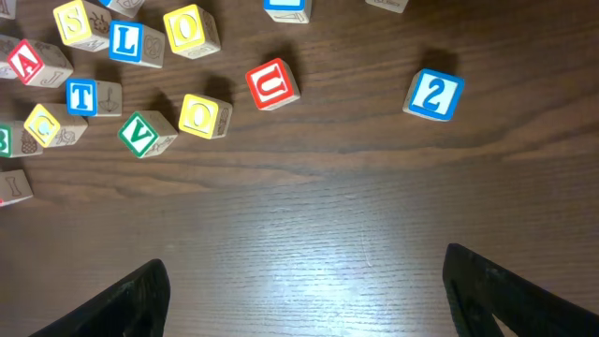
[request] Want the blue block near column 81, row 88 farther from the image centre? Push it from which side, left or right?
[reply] Right
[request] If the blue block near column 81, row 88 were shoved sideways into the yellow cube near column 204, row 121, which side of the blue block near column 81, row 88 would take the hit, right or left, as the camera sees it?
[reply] Right
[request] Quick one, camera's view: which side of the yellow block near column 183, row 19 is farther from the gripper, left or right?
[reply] Left
